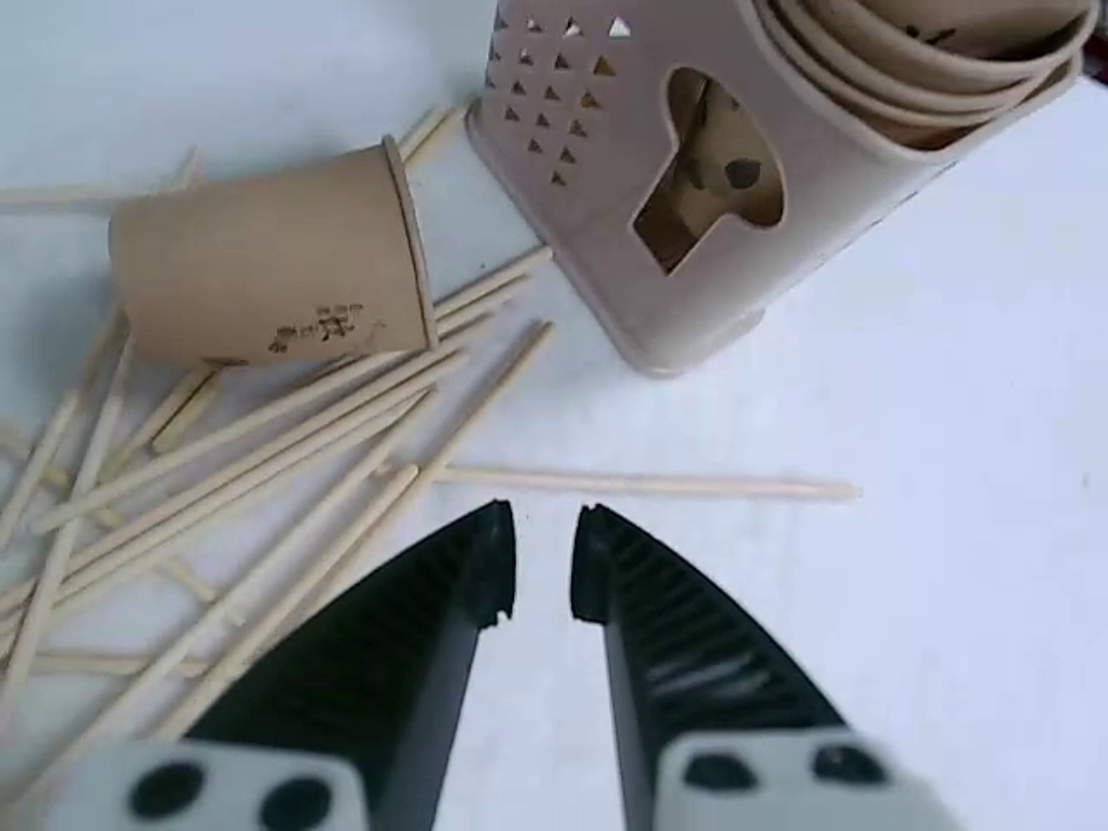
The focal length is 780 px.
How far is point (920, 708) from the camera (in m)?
0.30
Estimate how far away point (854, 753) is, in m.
0.08
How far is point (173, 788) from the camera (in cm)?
7.3
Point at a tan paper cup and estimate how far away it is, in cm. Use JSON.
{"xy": [295, 264], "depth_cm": 23.2}
